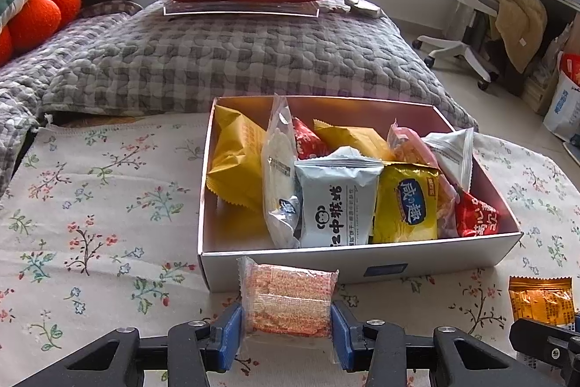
Which one is deeper in the image, the pink wafer packet at pixel [288, 304] or the floral-cloth table at pixel [81, 234]?
floral-cloth table
For a two-finger grasp, how wide is the pink wafer packet at pixel [288, 304]? In cm, please. A rough figure will do. Leave out the unit.
4
